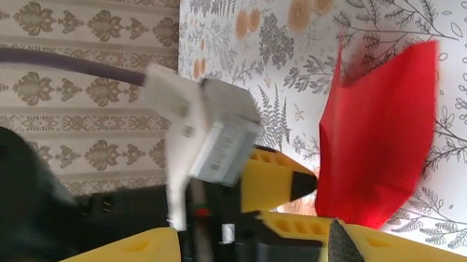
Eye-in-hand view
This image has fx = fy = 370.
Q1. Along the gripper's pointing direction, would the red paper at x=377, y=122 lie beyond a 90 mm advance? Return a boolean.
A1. True

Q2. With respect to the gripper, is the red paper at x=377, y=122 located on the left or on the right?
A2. Going by the photo, right.

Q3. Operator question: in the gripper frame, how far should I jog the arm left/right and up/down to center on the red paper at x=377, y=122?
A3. Go 89 mm right and 51 mm down.

